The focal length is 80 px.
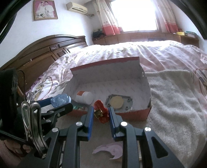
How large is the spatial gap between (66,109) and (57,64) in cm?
67.4

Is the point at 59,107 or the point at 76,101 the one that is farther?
the point at 76,101

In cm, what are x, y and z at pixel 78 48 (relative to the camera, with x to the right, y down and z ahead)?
(-46.8, -87.0, 152.9)

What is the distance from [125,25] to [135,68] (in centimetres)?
278.1

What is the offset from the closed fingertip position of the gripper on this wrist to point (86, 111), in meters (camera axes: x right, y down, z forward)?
(-0.034, 0.017, 0.050)

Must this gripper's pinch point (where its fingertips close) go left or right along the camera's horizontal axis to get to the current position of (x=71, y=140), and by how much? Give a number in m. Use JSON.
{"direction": "left", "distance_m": 0.026}

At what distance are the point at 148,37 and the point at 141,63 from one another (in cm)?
213.0

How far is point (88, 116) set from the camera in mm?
92

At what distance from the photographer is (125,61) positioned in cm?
23.4

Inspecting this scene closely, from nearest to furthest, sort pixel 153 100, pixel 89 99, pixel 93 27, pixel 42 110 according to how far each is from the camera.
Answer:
pixel 153 100 → pixel 89 99 → pixel 42 110 → pixel 93 27

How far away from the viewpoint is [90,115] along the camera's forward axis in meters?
0.094

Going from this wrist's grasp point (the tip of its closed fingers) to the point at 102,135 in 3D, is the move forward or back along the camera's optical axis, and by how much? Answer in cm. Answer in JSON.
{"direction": "forward", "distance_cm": 4.0}

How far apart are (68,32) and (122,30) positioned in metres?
1.761

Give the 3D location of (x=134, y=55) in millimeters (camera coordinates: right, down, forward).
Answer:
(197, -190, 397)

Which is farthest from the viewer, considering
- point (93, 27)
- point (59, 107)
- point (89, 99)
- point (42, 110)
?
point (93, 27)

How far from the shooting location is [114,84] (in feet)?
0.944

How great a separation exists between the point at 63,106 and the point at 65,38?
161.5 centimetres

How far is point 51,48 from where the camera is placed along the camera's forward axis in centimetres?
99.5

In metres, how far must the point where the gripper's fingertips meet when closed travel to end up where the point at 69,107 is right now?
0.061

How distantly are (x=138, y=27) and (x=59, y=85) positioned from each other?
287.6 cm

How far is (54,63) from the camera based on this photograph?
66.7 centimetres

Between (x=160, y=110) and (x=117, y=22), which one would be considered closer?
(x=160, y=110)

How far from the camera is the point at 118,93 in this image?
0.818 ft

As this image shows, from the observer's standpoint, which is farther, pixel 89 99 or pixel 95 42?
pixel 95 42

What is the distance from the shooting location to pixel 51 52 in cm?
97.9

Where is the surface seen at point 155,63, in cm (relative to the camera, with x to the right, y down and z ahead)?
(26.4, -11.8, 29.3)
